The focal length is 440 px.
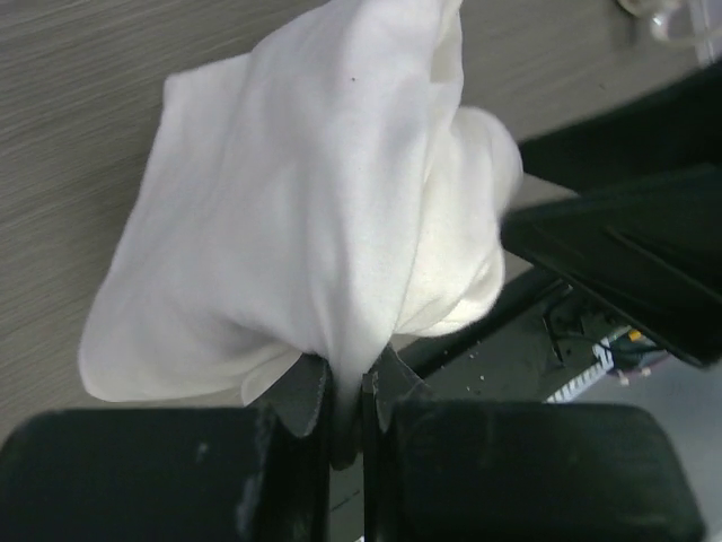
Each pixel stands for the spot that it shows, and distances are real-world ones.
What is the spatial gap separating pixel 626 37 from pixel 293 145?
479mm

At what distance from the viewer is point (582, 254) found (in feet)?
0.50

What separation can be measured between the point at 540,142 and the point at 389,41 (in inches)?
4.20

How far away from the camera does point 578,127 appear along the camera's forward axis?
193mm

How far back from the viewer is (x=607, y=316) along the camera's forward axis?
1.607 ft

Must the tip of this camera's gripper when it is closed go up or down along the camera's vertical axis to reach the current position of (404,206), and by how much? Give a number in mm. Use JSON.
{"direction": "up", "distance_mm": 35}

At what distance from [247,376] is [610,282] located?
0.444 feet

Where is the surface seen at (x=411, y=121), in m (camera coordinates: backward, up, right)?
(-0.120, 0.041, 0.013)

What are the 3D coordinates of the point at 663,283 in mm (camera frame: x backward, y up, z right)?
(-148, -4, 102)

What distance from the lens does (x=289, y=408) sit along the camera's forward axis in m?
0.08

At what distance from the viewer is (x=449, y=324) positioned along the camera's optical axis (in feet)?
0.51

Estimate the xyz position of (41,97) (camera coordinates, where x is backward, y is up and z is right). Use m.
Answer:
(-0.277, 0.111, -0.203)

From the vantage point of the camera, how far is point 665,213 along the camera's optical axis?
13.4cm

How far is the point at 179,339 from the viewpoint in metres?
0.15

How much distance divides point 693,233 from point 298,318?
0.12 m

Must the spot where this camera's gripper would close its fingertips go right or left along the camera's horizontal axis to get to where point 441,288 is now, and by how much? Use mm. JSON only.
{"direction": "right", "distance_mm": 27}

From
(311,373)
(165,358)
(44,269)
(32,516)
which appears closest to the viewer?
(32,516)

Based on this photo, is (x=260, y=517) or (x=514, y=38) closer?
(x=260, y=517)

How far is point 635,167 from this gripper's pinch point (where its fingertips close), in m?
0.15

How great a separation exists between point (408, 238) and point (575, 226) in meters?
0.07

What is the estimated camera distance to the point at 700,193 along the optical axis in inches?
5.03

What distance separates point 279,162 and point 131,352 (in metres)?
0.09

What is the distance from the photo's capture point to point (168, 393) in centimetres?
17.3

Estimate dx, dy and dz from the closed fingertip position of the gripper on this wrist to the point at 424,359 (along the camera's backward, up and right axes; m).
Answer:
(-0.274, -0.064, 0.063)

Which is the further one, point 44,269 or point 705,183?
point 44,269

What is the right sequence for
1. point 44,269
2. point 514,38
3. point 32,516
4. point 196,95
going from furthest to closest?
point 514,38 → point 44,269 → point 196,95 → point 32,516

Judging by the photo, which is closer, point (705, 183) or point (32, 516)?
point (32, 516)
